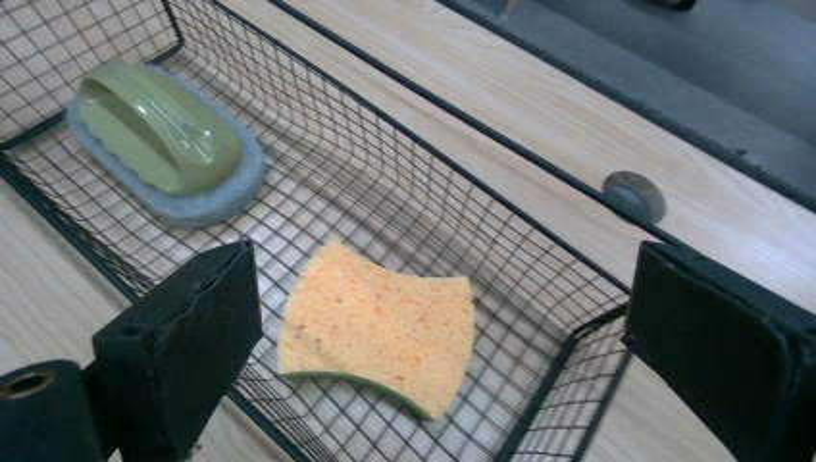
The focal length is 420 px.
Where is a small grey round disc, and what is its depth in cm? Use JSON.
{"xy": [636, 195], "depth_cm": 31.7}
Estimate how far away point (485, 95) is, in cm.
34.9
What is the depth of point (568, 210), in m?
0.302
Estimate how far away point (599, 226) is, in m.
0.298
